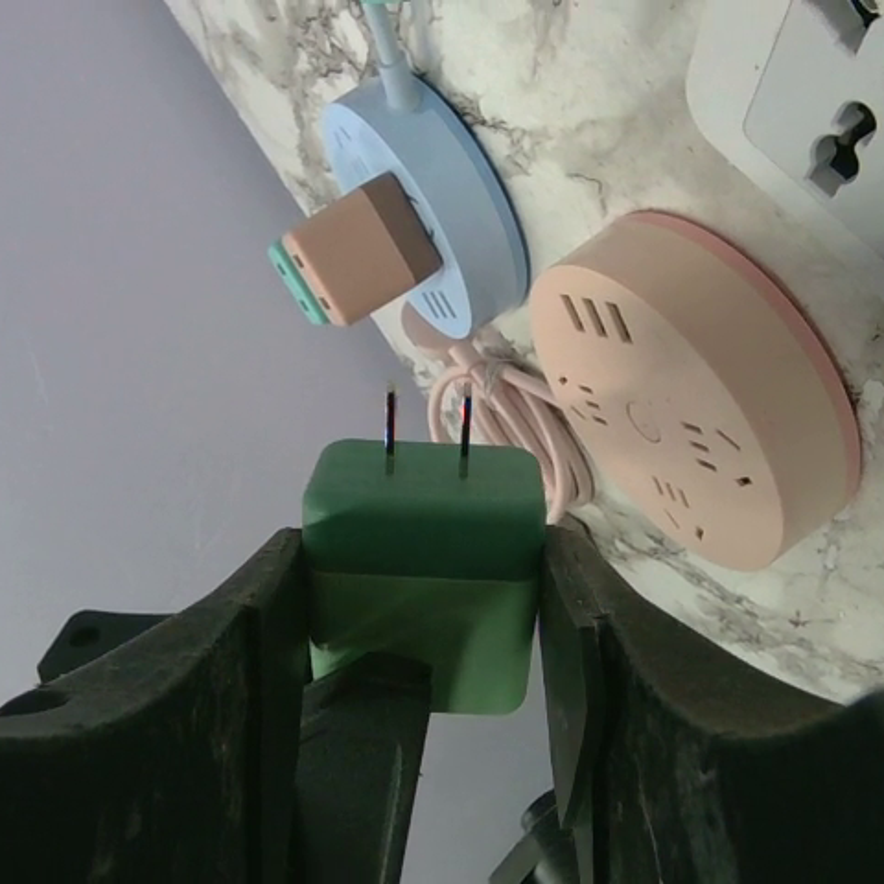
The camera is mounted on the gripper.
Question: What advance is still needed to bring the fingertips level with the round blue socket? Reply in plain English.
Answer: 6.8 in in the pointing direction.

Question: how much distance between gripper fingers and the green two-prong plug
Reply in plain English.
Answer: Close to 0.7 in.

